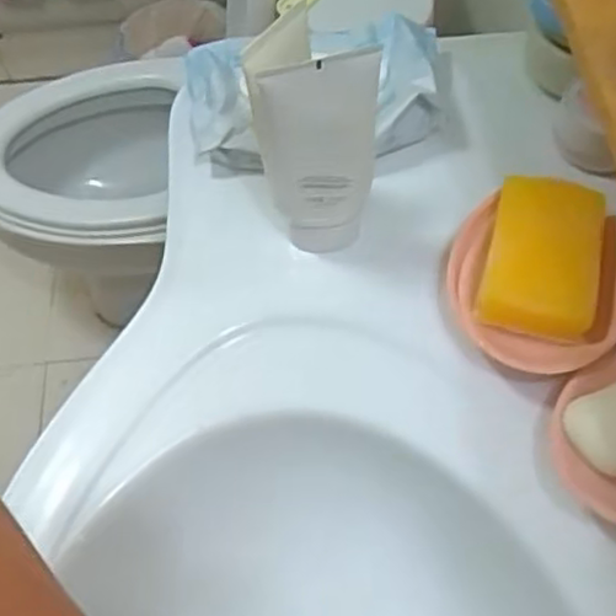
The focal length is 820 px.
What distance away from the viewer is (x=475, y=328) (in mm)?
538

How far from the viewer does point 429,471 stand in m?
0.551

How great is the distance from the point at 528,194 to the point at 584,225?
1.84 inches

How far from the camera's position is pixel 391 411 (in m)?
0.558

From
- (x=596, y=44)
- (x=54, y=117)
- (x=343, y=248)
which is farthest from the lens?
(x=54, y=117)

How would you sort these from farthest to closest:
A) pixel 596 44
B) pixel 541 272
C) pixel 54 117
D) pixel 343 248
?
pixel 54 117 > pixel 343 248 > pixel 541 272 > pixel 596 44

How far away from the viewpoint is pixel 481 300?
1.746ft

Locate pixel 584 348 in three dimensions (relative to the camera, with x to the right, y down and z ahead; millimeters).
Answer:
(172, 24, 523)

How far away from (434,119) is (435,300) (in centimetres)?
15.3

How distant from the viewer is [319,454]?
557 mm

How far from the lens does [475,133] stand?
67.6 cm

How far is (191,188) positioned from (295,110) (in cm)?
18.2

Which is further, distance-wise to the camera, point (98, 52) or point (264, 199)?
point (98, 52)

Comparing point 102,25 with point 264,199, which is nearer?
point 264,199

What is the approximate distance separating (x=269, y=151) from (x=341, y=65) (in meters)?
0.084

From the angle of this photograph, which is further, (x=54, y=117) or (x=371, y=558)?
(x=54, y=117)

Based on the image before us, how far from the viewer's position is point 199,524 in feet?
1.819

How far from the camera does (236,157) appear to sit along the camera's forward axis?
63.6 cm

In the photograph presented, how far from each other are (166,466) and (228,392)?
2.44 inches

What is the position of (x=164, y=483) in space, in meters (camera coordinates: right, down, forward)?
(-0.094, 0.113, 0.550)

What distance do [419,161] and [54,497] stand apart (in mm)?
359

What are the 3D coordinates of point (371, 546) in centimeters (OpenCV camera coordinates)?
(4.2, 15.5, 56.3)

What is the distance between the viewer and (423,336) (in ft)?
1.881
